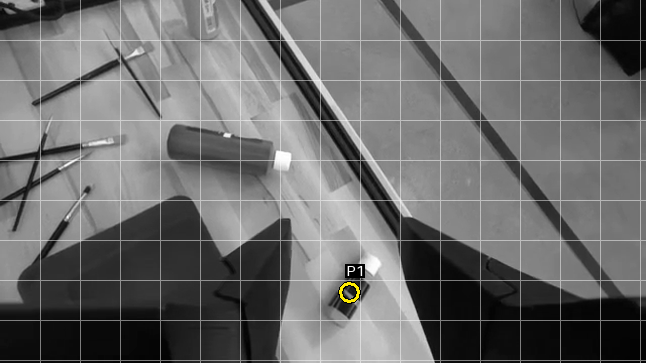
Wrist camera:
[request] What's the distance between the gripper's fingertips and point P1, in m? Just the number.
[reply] 0.337
